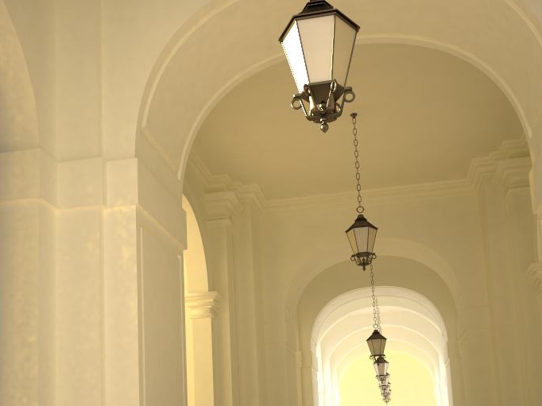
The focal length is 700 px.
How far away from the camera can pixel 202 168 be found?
13.0 m

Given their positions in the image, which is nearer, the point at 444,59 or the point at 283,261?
the point at 444,59

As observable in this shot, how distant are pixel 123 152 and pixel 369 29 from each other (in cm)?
294

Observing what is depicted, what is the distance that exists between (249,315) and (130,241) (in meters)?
7.56

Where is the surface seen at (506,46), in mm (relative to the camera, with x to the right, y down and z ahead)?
(2157, -1395, 6846)

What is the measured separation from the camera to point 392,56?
10053mm

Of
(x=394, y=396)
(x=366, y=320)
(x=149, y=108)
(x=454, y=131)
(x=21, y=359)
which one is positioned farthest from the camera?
(x=394, y=396)

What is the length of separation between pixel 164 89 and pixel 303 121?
5.03m

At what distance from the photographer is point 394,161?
1339cm

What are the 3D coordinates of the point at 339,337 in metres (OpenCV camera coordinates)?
(2.75, 5.29, 27.37)

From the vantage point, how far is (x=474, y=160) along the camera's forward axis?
528 inches

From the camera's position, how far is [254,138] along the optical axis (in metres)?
12.2

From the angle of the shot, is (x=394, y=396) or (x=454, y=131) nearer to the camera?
(x=454, y=131)

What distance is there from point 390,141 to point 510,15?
6124mm

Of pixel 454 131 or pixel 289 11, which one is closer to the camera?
pixel 289 11

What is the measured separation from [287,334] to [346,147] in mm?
4040

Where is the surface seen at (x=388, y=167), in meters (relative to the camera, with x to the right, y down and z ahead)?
(2.21, -0.64, 13.62)

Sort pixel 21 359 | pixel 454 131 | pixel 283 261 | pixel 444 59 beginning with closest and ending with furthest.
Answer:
pixel 21 359
pixel 444 59
pixel 454 131
pixel 283 261

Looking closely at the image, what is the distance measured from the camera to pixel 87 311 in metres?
5.84

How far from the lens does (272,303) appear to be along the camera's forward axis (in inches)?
567

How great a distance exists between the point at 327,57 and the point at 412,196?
10.5 metres

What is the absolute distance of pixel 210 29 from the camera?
702 cm

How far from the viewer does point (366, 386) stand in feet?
128
